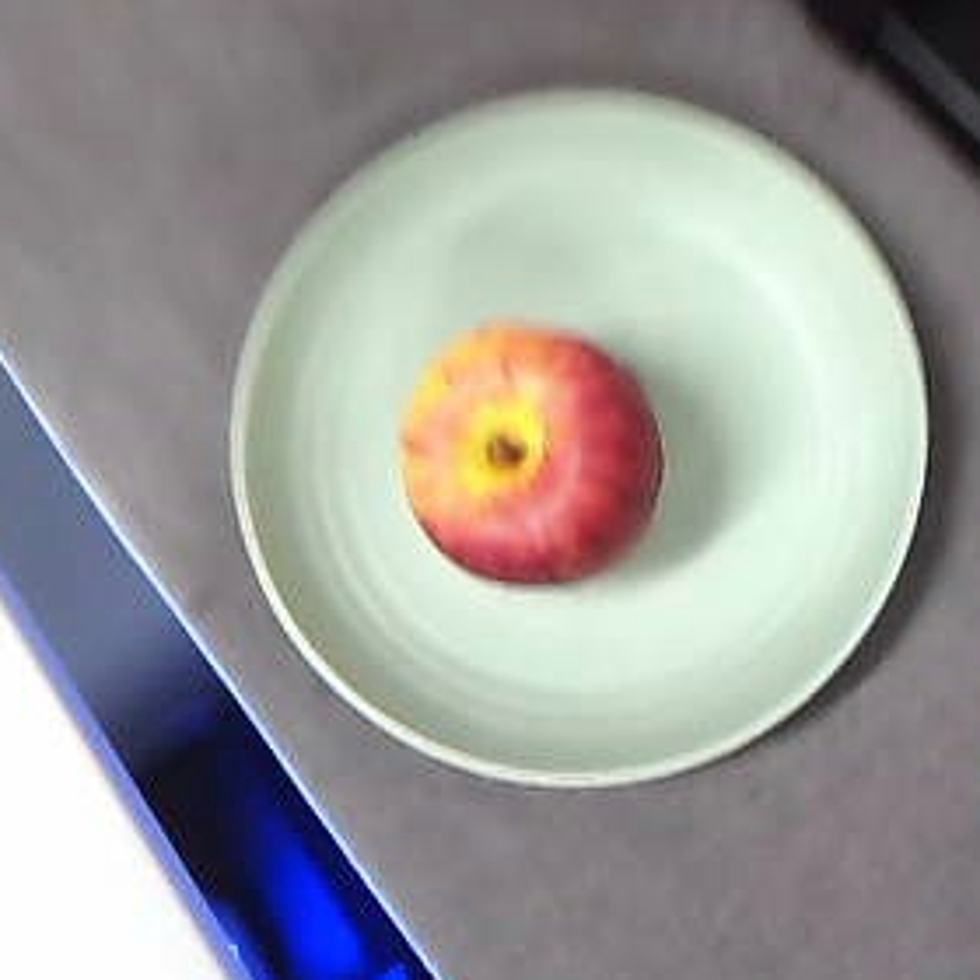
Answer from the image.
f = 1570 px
If held right in front of the wrist camera, which would block less of the view, the apple or the green plate at [621, 218]?
The apple.
Should the robot plan a wider path for the apple than for the green plate at [621, 218]?
No.
